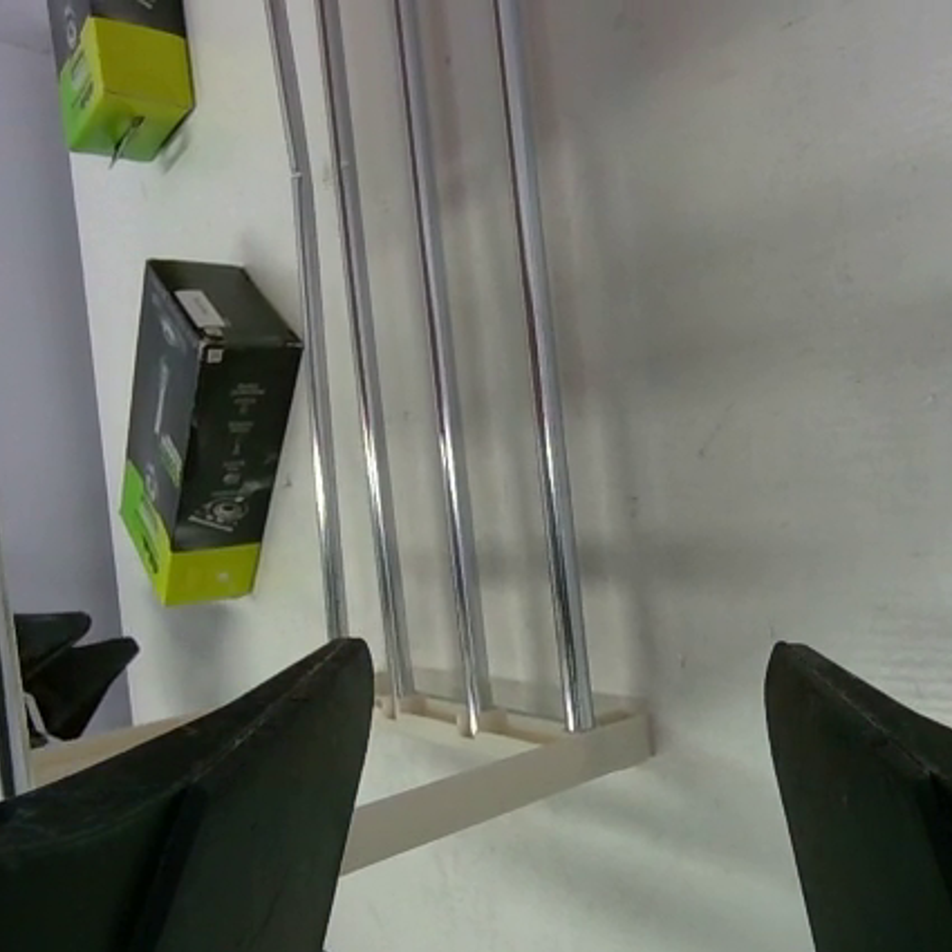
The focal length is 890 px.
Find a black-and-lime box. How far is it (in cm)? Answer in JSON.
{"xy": [218, 357], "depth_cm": 44.2}
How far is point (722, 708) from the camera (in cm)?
27.5
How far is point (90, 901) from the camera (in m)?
0.063
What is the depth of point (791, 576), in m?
0.251
